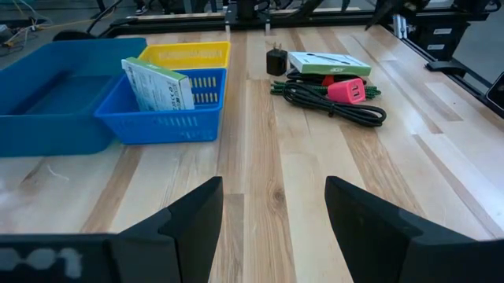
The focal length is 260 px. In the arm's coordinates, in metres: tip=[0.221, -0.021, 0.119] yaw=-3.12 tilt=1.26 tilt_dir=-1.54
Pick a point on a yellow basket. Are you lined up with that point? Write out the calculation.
Yellow basket: at (203, 55)
Spot straight below the gripper: below the image
Gap right in the image ≈ -0.107 m
Gap up in the image ≈ 0.402 m
Image right, in the arm's axes = (cos(yaw), sin(yaw)) = (cos(-3.12), sin(-3.12)) = (-1.000, -0.022)
Image up, in the arm's axes = (-sin(yaw), cos(yaw)) = (0.022, -1.000)
Move = gap right × image right + gap up × image up = -0.107 × (-1.000, -0.022) + 0.402 × (0.022, -1.000) = (0.116, -0.400) m
Goal = tip + move = (0.221, -0.021) + (0.116, -0.400) = (0.337, -0.421) m
Length of the move = √(0.116² + (-0.400)²) = 0.416 m
Lined up (within 0.02 m)? 0.416 ≥ 0.02, so no
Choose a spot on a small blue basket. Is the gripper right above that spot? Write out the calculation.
Small blue basket: at (140, 126)
Spot straight below the gripper: below the image
Gap right in the image ≈ -0.152 m
Gap up in the image ≈ 0.183 m
Image right, in the arm's axes = (cos(yaw), sin(yaw)) = (cos(-3.12), sin(-3.12)) = (-1.000, -0.022)
Image up, in the arm's axes = (-sin(yaw), cos(yaw)) = (0.022, -1.000)
Move = gap right × image right + gap up × image up = -0.152 × (-1.000, -0.022) + 0.183 × (0.022, -1.000) = (0.156, -0.180) m
Goal = tip + move = (0.221, -0.021) + (0.156, -0.180) = (0.377, -0.201) m
Length of the move = √(0.156² + (-0.180)²) = 0.238 m
Lined up (within 0.02 m)? 0.238 ≥ 0.02, so no
